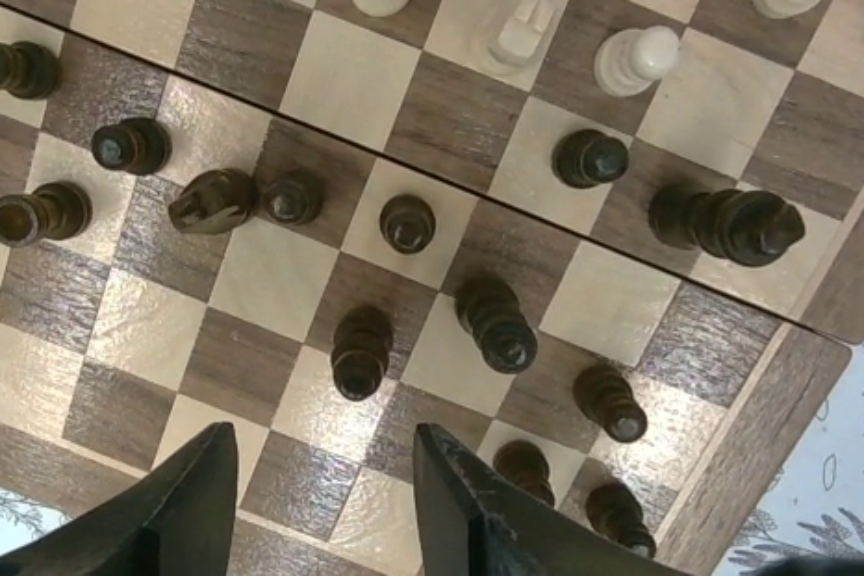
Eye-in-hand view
The checkered wooden chessboard at 47,369 gets reached by a sideways scan starting at the image centre if the scan goes which way, left or right? Return JSON.

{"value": "left"}

If the picture stays fixed, which way must the frame move to put the checkered wooden chessboard at 47,369 in the centre, left or right? Return JSON.

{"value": "left"}

Between the dark brown pawn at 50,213 and the image centre, which has the larger pixel x-coordinate, the centre or the object? Return JSON.

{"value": "the centre"}

